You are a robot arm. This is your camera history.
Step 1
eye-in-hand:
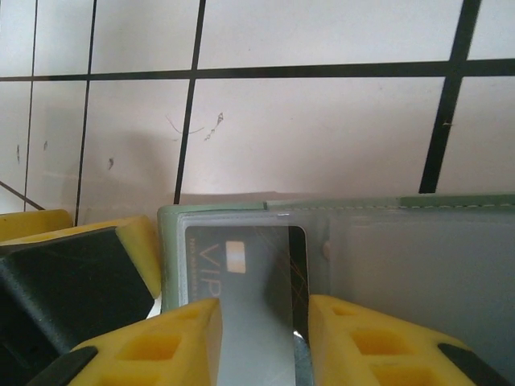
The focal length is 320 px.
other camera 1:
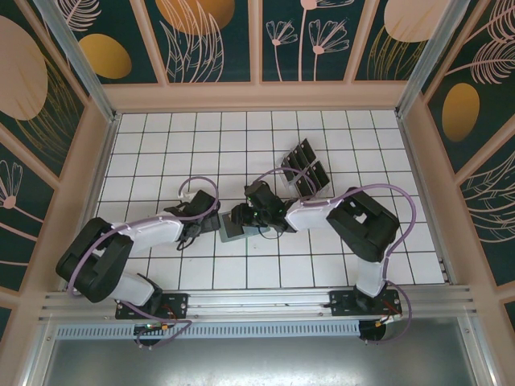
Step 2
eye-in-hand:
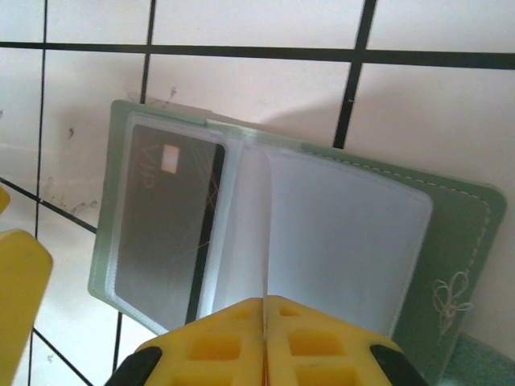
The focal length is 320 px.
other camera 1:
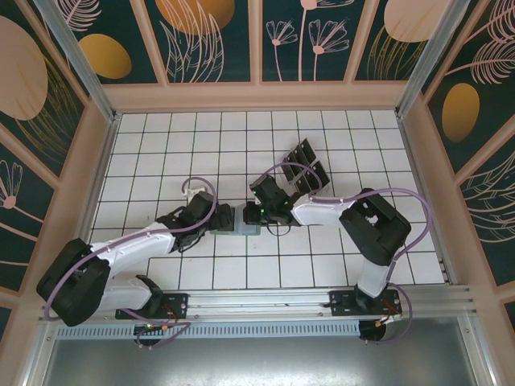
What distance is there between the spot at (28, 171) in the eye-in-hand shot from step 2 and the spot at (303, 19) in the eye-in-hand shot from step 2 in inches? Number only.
8.5

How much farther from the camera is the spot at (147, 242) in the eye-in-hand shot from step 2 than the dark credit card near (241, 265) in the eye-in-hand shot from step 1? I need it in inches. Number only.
1.2

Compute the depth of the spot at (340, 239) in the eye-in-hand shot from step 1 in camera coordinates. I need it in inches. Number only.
3.8

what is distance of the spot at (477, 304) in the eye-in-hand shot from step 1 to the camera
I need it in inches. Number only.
3.0

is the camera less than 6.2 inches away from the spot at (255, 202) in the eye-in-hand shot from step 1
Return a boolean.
true

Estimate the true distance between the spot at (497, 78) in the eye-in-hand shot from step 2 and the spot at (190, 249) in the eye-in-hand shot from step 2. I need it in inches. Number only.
4.5

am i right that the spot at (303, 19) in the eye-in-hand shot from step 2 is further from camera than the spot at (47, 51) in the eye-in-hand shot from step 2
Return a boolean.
false

